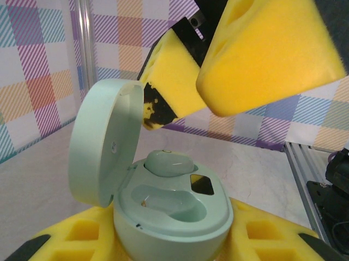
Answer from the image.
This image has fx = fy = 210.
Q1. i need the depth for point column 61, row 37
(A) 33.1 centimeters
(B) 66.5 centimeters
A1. (B)

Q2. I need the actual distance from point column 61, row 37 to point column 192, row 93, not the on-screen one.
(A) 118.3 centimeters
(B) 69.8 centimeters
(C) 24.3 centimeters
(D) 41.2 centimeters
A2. (B)

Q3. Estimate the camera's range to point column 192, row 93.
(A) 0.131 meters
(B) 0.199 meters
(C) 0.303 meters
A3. (A)

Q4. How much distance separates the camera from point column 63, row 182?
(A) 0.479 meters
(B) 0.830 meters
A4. (A)

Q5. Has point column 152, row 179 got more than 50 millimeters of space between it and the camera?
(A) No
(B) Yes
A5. (B)

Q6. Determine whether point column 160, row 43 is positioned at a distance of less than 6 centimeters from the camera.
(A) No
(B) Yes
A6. (A)

